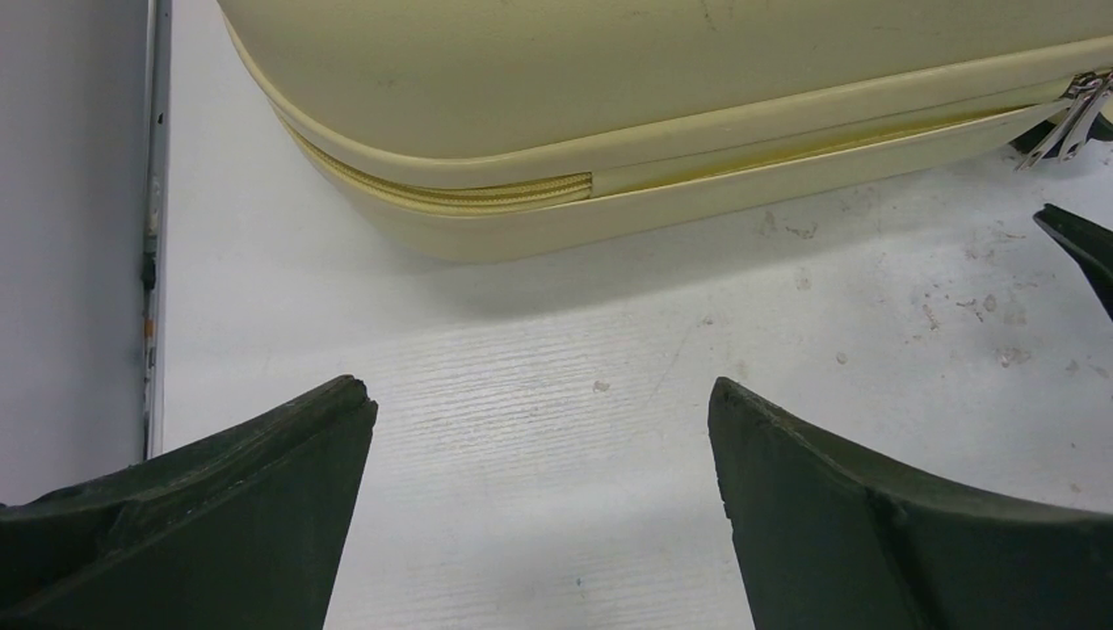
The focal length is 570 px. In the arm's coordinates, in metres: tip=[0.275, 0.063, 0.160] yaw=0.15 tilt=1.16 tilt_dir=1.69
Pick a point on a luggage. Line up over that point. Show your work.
Luggage: at (526, 127)
Where the gripper would land: (528, 435)
Offset right in the image ≈ -0.003 m
Offset up in the image ≈ 0.081 m
Image right, in the arm's axes = (cos(yaw), sin(yaw)) = (cos(0.15), sin(0.15)) = (0.989, 0.149)
Image up, in the arm's axes = (-sin(yaw), cos(yaw)) = (-0.149, 0.989)
Move = offset right × image right + offset up × image up = -0.003 × (0.989, 0.149) + 0.081 × (-0.149, 0.989) = (-0.015, 0.080) m
New position = tip + move = (0.275, 0.063) + (-0.015, 0.080) = (0.260, 0.143) m
Length of the move = √((-0.015)² + 0.080²) = 0.081 m
Lined up to begin with (within 0.02 m)? 0.081 ≥ 0.02, so no
